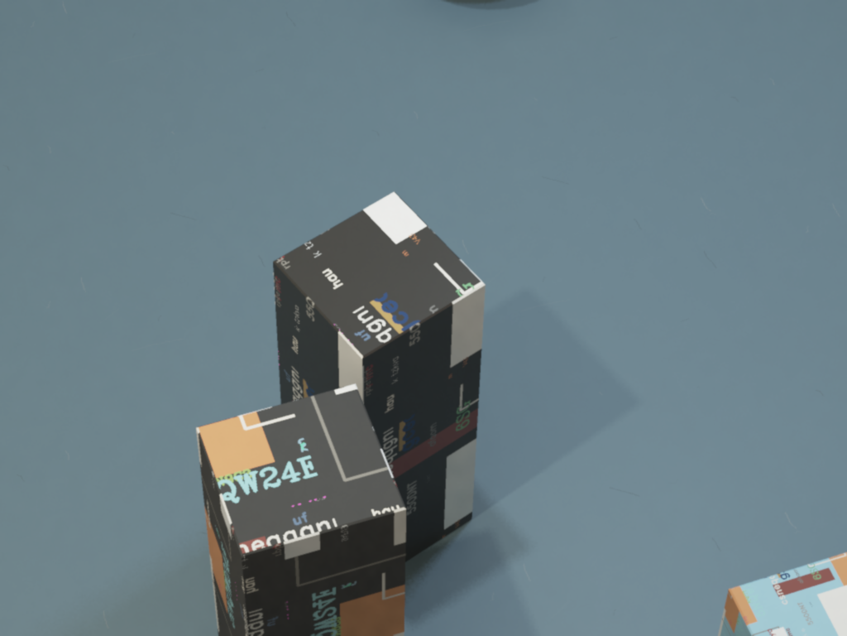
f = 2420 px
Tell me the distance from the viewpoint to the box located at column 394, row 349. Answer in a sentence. The scene depth at the box located at column 394, row 349 is 1.07 m.
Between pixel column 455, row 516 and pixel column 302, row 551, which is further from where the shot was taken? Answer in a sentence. Checking pixel column 302, row 551 against pixel column 455, row 516, the farther from the camera turns out to be pixel column 455, row 516.
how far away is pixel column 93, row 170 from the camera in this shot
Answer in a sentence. The z-distance from the camera to pixel column 93, row 170 is 1.38 m.
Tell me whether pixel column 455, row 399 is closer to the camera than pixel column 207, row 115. yes
